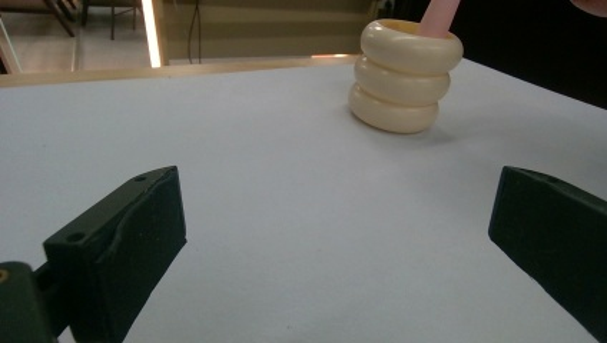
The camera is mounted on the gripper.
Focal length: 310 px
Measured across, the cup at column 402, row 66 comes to 10cm.
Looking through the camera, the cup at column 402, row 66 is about 29cm away.
